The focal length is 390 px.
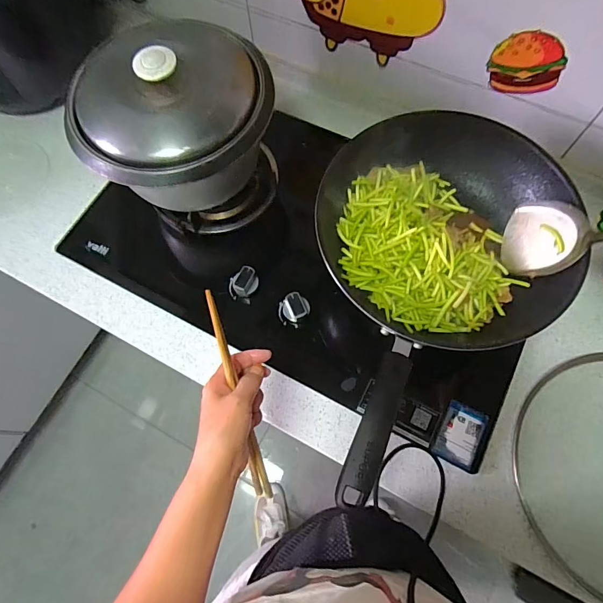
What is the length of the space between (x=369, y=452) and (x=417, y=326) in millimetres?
191

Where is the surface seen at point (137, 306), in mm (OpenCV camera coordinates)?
(-268, 8, 635)

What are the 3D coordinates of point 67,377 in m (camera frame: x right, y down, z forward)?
(-0.805, 0.262, 1.336)

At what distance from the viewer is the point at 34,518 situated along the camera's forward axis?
123.2cm

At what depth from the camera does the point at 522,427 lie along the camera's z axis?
546mm

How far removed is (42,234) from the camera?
0.684 metres

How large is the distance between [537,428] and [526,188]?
336 mm

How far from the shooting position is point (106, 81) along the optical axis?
508 mm

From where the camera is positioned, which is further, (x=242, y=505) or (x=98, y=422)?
(x=98, y=422)

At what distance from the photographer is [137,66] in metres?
0.481

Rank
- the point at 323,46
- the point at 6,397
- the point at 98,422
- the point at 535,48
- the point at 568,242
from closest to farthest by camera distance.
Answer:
1. the point at 568,242
2. the point at 535,48
3. the point at 323,46
4. the point at 6,397
5. the point at 98,422

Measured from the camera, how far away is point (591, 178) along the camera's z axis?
2.139ft

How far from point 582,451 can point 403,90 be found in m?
0.634

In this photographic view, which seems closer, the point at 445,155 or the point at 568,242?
the point at 568,242

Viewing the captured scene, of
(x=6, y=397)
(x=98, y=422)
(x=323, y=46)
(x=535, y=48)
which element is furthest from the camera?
(x=98, y=422)

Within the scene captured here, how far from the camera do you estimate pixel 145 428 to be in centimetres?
142.3

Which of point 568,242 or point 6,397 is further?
point 6,397

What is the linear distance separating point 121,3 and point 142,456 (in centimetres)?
133.2

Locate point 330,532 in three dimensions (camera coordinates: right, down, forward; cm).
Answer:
(3.3, 26.5, 44.2)

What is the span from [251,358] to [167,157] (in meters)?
0.294

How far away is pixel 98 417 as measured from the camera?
1.372 m

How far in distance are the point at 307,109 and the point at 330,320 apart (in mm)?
420

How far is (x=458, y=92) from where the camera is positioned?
2.161ft
